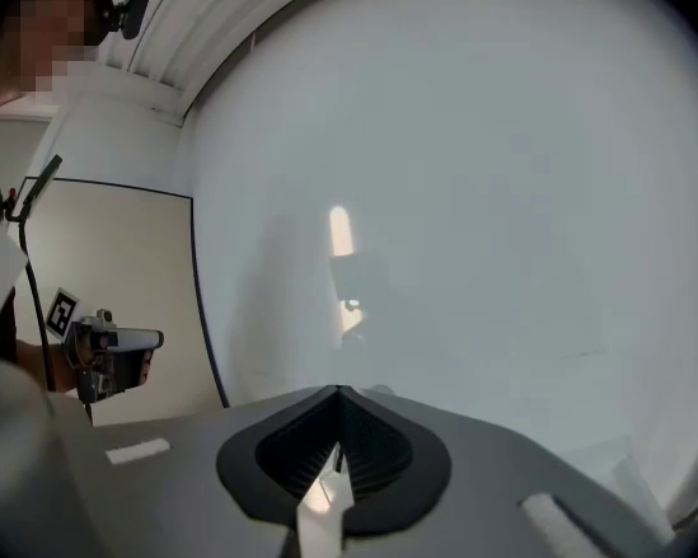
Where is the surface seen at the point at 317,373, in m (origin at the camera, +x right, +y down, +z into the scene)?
(-0.079, 0.236, 0.446)

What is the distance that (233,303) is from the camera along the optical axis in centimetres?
62.6

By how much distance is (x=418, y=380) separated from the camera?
32.7 cm

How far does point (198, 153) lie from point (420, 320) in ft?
4.843

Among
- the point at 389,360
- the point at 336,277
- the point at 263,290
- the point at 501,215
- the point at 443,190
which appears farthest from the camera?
the point at 263,290

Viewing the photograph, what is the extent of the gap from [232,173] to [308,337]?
71.5 cm

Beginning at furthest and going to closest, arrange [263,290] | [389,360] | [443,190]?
[263,290] > [389,360] > [443,190]

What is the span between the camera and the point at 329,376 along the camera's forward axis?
42.6cm

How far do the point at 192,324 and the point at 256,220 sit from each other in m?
0.567

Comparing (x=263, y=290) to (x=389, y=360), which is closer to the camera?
(x=389, y=360)

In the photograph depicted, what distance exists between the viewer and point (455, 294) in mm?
304

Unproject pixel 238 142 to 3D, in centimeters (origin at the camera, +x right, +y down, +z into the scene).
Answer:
(-45.6, -58.1, 65.0)

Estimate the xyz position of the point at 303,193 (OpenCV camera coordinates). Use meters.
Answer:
(-0.116, -0.220, 0.467)

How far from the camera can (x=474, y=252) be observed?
0.289 meters

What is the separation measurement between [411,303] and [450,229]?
0.148m

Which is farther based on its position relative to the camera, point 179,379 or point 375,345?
point 179,379

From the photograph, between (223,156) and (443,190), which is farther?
(223,156)

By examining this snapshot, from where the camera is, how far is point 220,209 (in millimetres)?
687

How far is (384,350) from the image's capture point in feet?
1.188

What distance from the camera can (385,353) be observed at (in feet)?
1.181

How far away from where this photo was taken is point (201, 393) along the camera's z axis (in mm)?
604

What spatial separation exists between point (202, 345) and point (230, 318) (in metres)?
0.257

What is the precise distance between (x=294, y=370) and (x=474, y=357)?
43.6cm
